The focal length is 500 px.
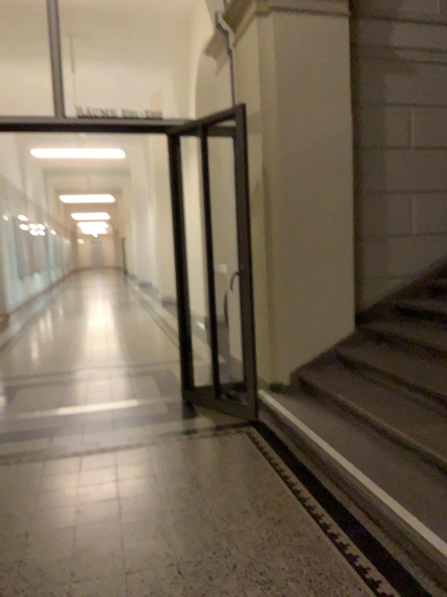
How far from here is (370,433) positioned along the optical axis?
2.71 meters

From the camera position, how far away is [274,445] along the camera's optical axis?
119 inches

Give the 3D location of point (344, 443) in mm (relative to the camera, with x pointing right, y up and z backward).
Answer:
(630, -767, -2639)

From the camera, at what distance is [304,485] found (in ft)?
8.21

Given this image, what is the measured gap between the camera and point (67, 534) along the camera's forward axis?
2164mm

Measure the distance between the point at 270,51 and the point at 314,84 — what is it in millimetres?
377

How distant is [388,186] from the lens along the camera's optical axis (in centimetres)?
407

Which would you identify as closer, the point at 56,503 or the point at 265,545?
the point at 265,545

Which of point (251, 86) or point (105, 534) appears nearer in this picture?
point (105, 534)

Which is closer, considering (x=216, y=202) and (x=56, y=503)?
(x=56, y=503)

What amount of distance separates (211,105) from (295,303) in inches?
86.7

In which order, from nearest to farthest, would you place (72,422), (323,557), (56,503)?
(323,557) < (56,503) < (72,422)

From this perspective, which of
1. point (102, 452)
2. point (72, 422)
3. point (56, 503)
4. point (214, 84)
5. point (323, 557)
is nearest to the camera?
point (323, 557)

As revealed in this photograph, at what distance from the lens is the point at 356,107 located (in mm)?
3953

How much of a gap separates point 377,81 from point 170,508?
3.47 meters

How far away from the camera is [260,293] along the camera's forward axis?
3844mm

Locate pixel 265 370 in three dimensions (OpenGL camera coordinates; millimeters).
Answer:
(323, -583, -3965)

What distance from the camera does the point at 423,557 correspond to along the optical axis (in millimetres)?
1821

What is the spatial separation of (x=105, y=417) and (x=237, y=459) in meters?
1.23

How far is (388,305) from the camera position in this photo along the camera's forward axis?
406cm

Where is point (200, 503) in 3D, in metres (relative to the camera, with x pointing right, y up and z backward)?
(-0.11, -0.97, -2.37)

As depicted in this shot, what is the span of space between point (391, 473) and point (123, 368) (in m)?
3.18

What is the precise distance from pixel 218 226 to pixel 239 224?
0.99 m
